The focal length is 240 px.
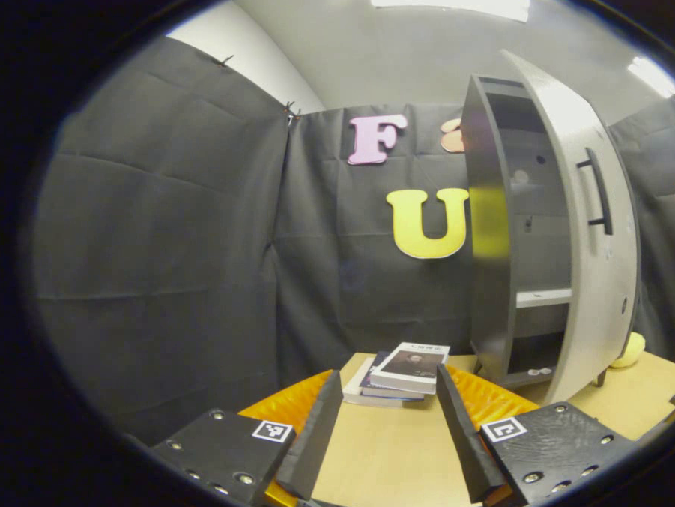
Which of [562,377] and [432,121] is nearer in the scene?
[562,377]

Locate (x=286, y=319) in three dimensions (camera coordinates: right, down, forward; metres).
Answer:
(-0.254, 0.356, 1.095)

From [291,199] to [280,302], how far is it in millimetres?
553

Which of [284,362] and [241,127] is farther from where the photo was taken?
[284,362]

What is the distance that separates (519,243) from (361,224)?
647 millimetres

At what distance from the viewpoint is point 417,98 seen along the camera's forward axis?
2.115 metres

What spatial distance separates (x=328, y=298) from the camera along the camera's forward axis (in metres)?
1.052

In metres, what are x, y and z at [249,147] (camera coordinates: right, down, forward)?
(-0.429, -0.543, 0.958)

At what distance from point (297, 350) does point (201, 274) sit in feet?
2.079

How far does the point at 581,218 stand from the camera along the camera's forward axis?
0.535 feet

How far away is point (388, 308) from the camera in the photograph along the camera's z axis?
96.9 centimetres

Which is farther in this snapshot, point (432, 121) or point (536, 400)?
point (432, 121)

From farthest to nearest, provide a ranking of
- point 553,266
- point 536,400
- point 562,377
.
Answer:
point 553,266
point 536,400
point 562,377

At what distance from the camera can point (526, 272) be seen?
591mm

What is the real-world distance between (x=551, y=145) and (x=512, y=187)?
1.041ft

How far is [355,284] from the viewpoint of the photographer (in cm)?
101.6

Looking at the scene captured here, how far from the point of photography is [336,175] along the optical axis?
109.8cm

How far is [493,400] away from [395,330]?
3.090 ft

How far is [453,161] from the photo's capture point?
0.938 metres

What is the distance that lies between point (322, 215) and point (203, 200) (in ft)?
1.750

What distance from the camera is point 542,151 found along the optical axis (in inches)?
22.30

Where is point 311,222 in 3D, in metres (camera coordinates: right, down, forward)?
(-0.121, -0.158, 1.070)

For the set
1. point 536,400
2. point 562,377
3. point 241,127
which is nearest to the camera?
point 562,377
